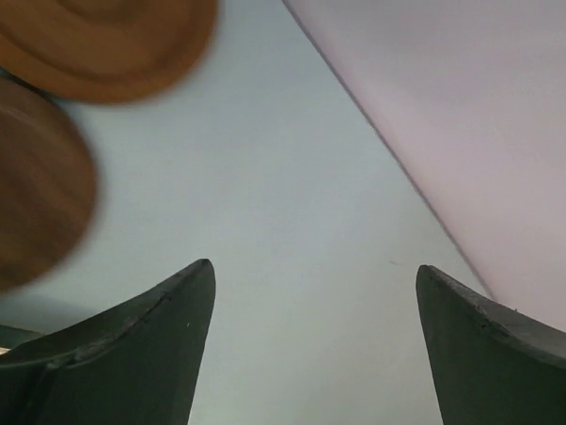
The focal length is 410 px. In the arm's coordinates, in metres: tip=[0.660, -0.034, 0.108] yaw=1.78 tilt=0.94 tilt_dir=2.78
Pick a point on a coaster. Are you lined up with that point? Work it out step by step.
Coaster: at (7, 178)
Spot straight below the gripper: (215, 240)
Offset right in the picture ≈ -0.089 m
Offset up in the picture ≈ 0.035 m
Picture right, in the arm's axes = (cos(yaw), sin(yaw)) = (cos(1.78), sin(1.78)) = (-0.208, 0.978)
Picture up, in the arm's axes = (-sin(yaw), cos(yaw)) = (-0.978, -0.208)
Move = offset right · picture right + offset up · picture up = -0.089 · (-0.208, 0.978) + 0.035 · (-0.978, -0.208) = (-0.016, -0.094) m
Target = tip + move = (0.660, -0.034) + (-0.016, -0.094) = (0.644, -0.128) m
Distance to move = √((-0.016)² + (-0.094)²) = 0.095 m
Lined up (within 0.02 m)? 0.095 ≥ 0.02, so no
